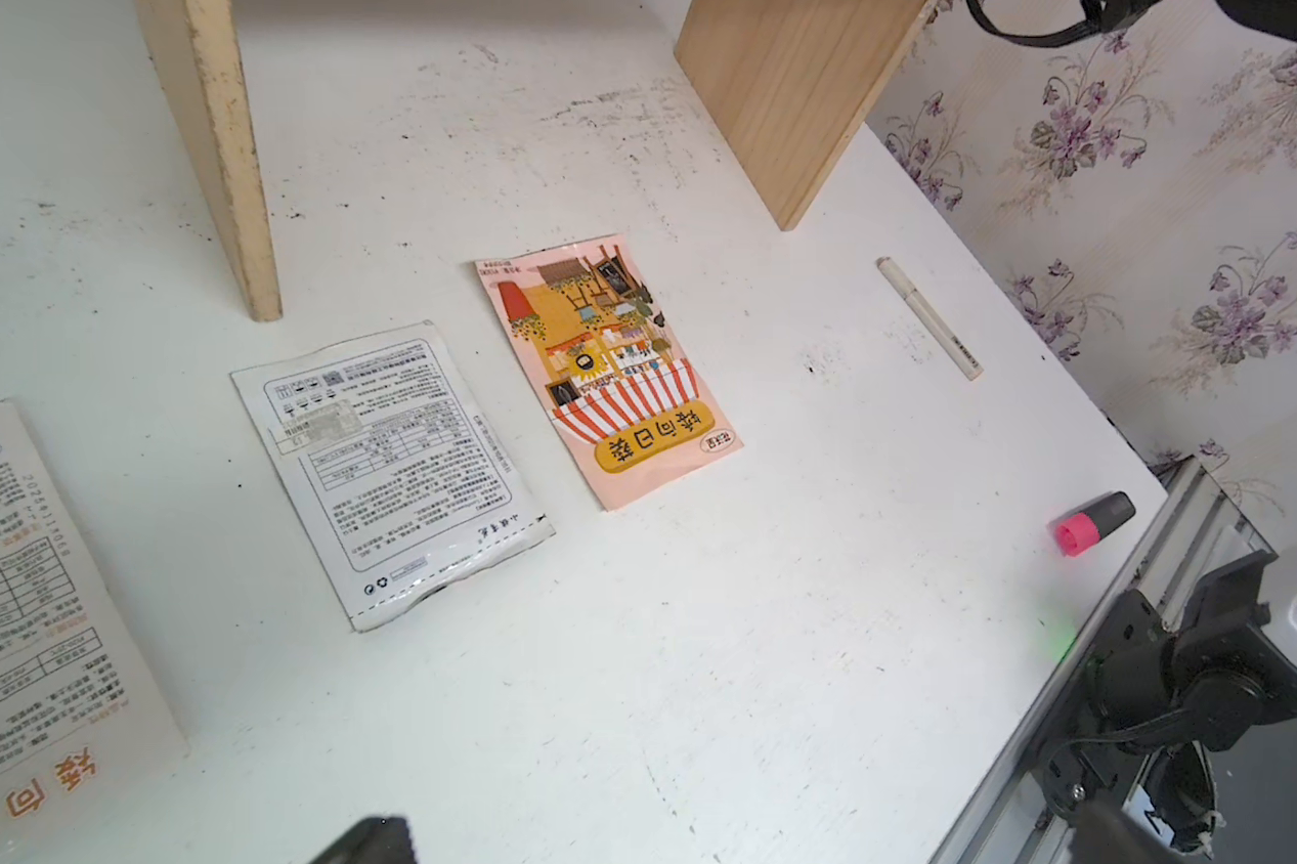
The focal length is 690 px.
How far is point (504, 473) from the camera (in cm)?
39.1
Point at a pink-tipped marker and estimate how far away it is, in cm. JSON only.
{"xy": [1109, 512], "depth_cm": 59.6}
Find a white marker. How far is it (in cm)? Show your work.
Position in the image: (891, 269)
Edges: (880, 258), (977, 376)
Span in pixels = √((977 − 880)² + (376 − 258)²) = 153 px
True span ≈ 13.3 cm
Depth = focal length × true span ÷ span in pixels = 690 × 13.3 ÷ 153 = 60.0 cm
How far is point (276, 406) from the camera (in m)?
0.356
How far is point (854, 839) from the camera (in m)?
0.388
